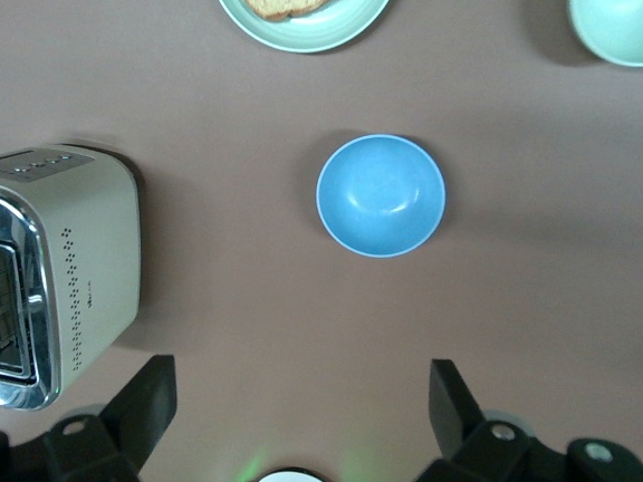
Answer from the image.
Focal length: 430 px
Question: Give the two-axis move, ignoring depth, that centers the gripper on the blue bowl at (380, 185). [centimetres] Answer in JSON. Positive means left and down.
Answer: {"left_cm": -7, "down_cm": -7}

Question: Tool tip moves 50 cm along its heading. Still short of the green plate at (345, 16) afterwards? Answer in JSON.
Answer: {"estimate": false}

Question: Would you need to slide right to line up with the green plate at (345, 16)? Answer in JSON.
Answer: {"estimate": true}

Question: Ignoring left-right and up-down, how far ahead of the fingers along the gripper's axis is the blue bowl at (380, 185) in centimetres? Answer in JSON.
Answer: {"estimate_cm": 34}

